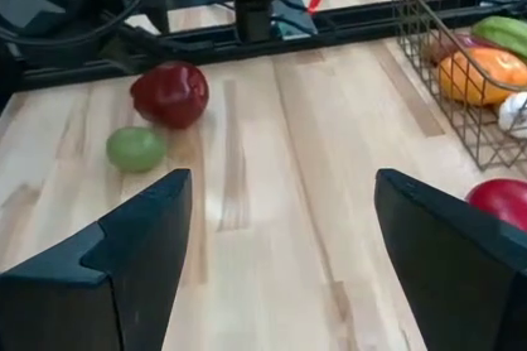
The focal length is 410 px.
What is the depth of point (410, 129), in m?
0.452
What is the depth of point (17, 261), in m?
0.374
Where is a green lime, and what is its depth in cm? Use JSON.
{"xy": [135, 144], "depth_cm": 42.1}
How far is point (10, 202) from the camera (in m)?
0.429
